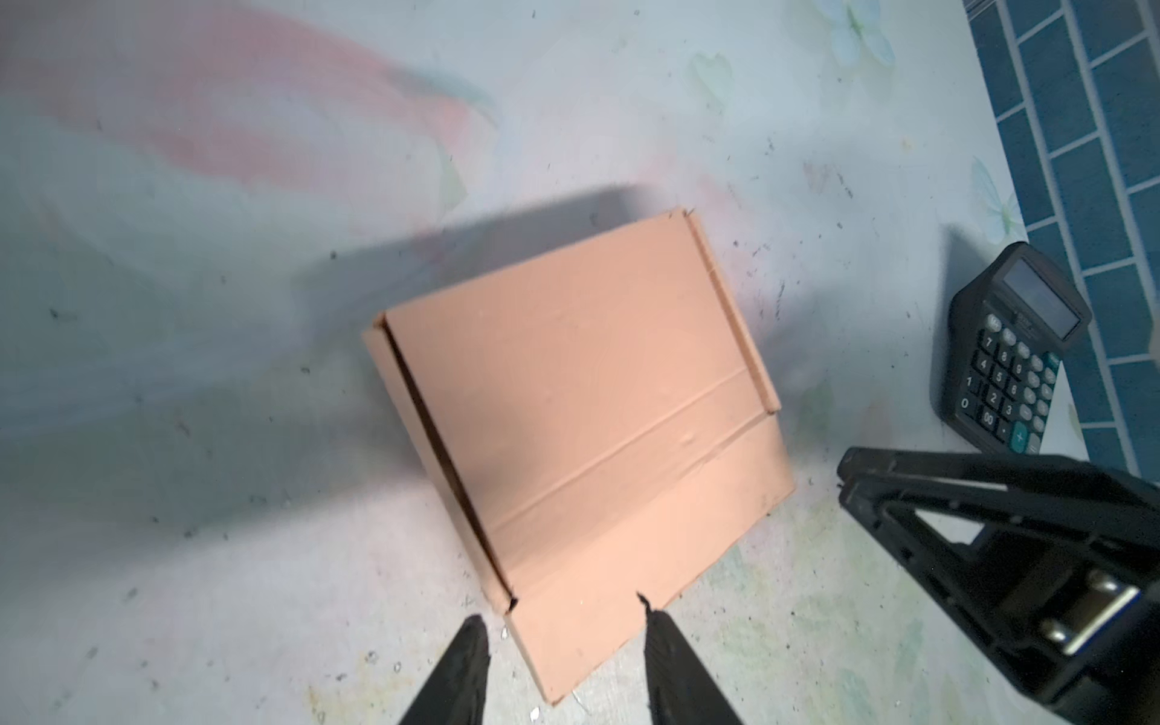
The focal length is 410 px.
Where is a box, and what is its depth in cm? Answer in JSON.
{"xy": [583, 402], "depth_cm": 15.8}
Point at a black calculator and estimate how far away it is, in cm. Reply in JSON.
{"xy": [1011, 358], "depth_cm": 33.3}
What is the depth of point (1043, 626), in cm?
13.7
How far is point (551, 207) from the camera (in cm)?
21.4
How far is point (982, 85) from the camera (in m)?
0.425
